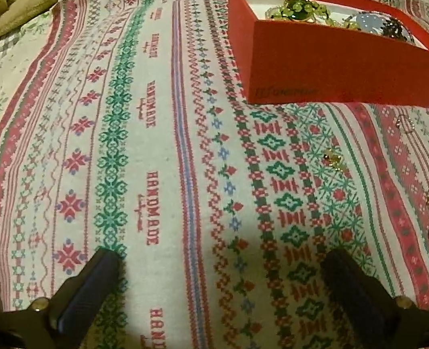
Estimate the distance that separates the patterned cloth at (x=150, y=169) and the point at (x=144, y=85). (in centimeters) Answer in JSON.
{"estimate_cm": 6.9}
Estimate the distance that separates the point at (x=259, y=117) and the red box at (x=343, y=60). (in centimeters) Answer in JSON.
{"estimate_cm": 6.5}
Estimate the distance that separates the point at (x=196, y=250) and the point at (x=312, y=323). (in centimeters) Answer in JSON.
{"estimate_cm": 6.1}
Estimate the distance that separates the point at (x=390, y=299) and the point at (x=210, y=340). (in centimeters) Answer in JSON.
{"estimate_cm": 7.2}
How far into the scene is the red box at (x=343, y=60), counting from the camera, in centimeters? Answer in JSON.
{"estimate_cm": 12.3}
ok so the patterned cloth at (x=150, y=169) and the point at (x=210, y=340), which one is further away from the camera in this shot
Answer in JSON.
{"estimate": "patterned cloth at (x=150, y=169)"}
